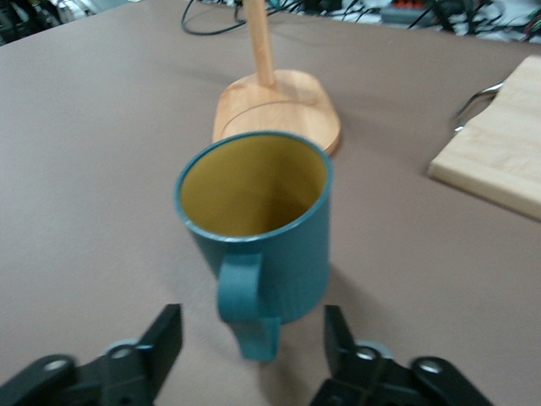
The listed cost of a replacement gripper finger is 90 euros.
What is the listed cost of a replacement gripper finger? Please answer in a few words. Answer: 90 euros
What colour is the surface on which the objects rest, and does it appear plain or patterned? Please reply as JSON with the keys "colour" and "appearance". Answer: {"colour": "brown", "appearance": "plain"}
What's the camera's distance to the spot at <135, 118>, in centimeters? Answer: 43.8
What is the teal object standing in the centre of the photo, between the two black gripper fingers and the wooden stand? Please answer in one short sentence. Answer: It is a mug.
Which is at a greater distance from the camera, the spot at <409, 371> or the spot at <413, 125>? Answer: spot at <413, 125>
Let me know the depth of the handle at <249, 309>. Give it in centimeters. Answer: 13.9
Report the depth value at the spot at <237, 331>. Give it in centimeters. Answer: 15.6
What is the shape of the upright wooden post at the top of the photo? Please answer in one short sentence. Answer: The post is a slender, straight rod.
